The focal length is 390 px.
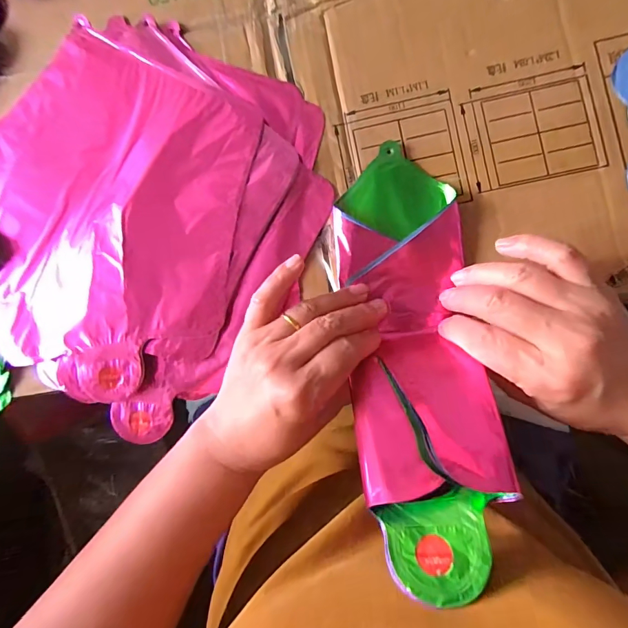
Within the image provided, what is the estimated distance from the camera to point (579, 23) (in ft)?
0.882

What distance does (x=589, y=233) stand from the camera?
10.25 inches

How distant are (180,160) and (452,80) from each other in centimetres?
19.8

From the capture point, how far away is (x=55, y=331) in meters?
0.271

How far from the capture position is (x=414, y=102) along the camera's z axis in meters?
0.276

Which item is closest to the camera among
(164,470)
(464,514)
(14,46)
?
(464,514)

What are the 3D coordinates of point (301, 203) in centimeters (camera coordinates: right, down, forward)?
(-0.9, -7.8, 27.7)

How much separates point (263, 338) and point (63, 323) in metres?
0.148

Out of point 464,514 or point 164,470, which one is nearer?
point 464,514

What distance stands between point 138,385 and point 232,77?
23.1 cm

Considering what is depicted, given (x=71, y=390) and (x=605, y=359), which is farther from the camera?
(x=71, y=390)

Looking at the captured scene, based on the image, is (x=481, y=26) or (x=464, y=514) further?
(x=481, y=26)

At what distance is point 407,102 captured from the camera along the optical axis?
0.277 metres

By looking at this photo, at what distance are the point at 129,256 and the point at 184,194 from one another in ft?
0.190

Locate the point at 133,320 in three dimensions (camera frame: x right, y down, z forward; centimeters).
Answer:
(-12.4, 0.4, 26.9)

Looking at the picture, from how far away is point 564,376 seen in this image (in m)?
0.192

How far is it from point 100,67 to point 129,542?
32.9 centimetres

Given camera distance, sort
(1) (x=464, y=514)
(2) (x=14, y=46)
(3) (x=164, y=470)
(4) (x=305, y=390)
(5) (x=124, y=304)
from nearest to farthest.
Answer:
(1) (x=464, y=514) → (4) (x=305, y=390) → (3) (x=164, y=470) → (5) (x=124, y=304) → (2) (x=14, y=46)

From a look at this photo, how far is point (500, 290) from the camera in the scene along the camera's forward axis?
0.687ft

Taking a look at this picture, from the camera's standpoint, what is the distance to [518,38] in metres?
0.272

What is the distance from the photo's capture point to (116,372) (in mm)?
269

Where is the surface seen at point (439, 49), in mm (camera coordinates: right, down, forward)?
(89, -186, 277)

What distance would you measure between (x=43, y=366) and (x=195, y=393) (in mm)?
109
